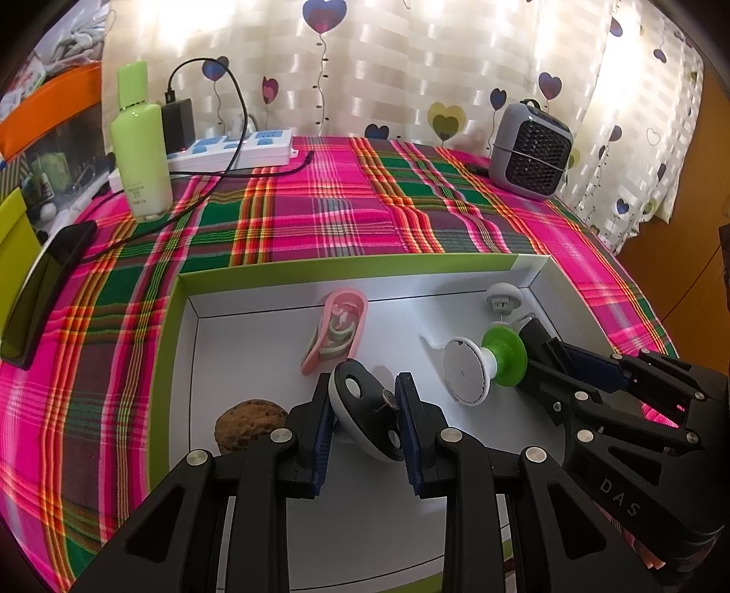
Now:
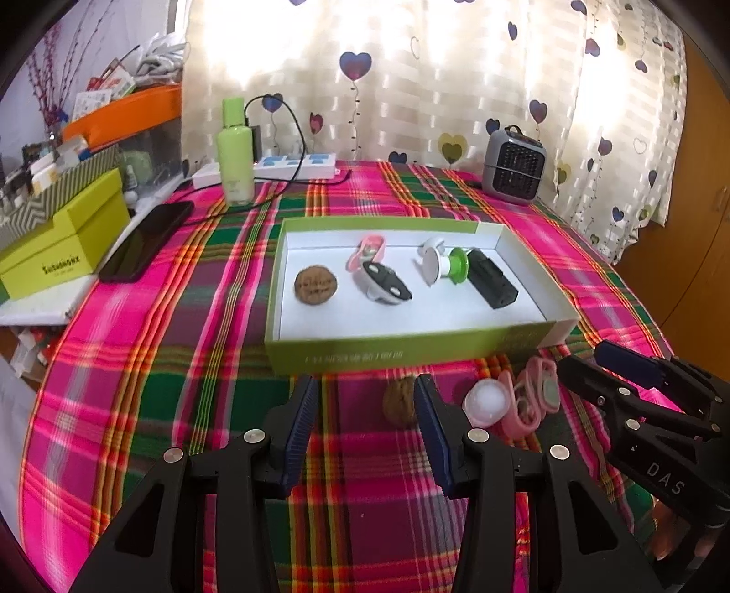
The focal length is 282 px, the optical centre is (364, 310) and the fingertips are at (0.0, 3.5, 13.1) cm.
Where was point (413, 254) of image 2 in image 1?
[417, 321]
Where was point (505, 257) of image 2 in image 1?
[542, 301]
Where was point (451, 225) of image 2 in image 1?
[475, 260]
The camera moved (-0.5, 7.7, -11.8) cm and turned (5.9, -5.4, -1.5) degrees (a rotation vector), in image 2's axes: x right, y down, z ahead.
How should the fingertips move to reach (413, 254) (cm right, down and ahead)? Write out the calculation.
In image 1: (417, 321)
Lens distortion: small
Corrected for the turn = (417, 321) rotated by (-5.9, 5.4, 1.5) degrees = (445, 353)
Disparity in y = 353 - 254 = 99 px
Pixels from centre = 353 - 310 = 43 px
Depth = (focal length * move down - pixels from centre * move ahead) / disparity = (282 * 7.7 - 43 * (-11.8)) / 99 = (2171.4 - (-507.4)) / 99 = 2678.8 / 99 = 27.1 cm
Right of the camera = (x - centre x) * depth / focal length = (413 - 364) * 27.1 / 282 = 4.7 cm
Down from the camera = (y - centre y) * depth / focal length = (254 - 310) * 27.1 / 282 = -5.4 cm
From the fingertips = (right, down, depth) - fingertips = (4.7, -5.4, 27.1) - (0.0, 3.5, 13.1) = (4.7, -8.9, 14.0) cm
Between the fingers? no
